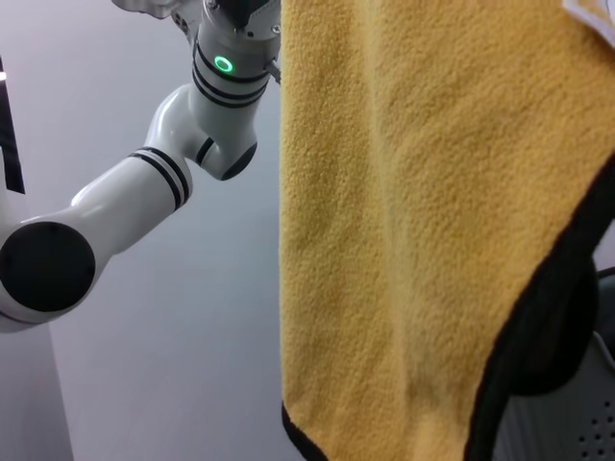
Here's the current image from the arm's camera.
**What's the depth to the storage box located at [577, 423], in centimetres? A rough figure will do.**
About 40 centimetres.

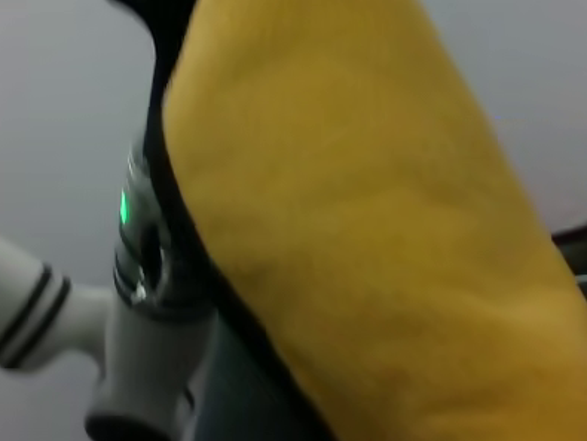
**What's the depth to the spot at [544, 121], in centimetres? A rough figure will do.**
About 78 centimetres.

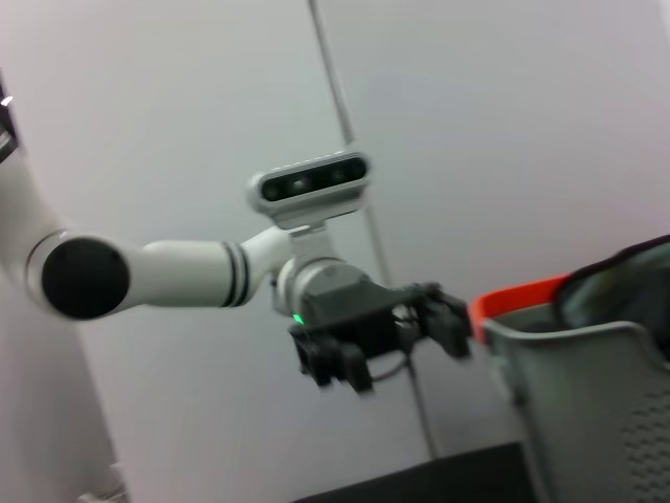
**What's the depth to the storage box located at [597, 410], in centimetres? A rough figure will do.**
About 43 centimetres.

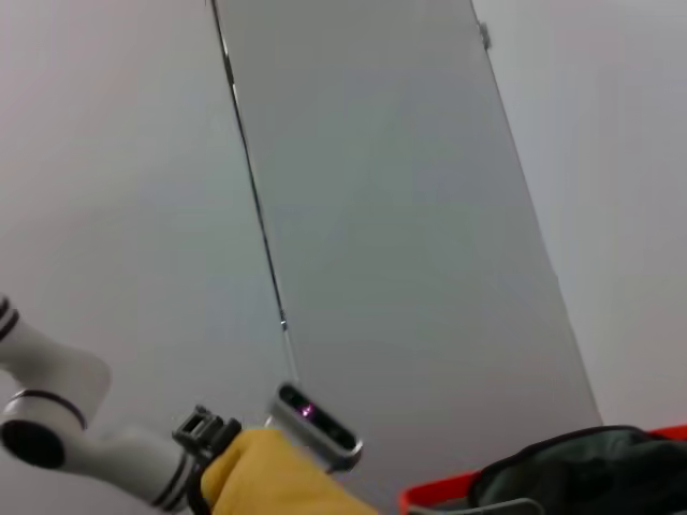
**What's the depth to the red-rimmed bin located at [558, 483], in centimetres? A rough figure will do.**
About 56 centimetres.

